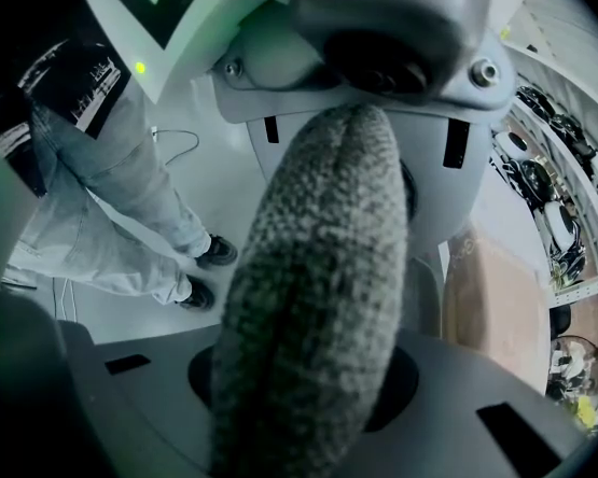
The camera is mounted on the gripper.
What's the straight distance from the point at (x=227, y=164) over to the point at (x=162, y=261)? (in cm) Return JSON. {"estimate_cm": 81.2}
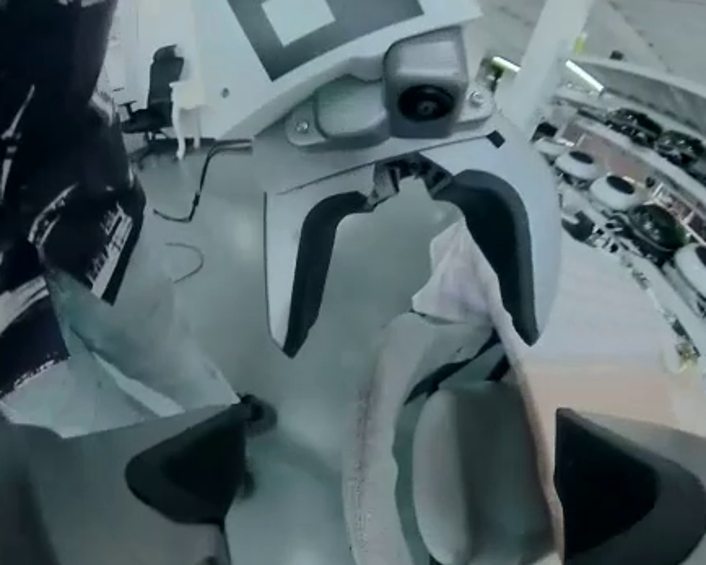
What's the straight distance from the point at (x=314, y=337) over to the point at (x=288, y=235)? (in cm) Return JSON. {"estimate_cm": 101.7}
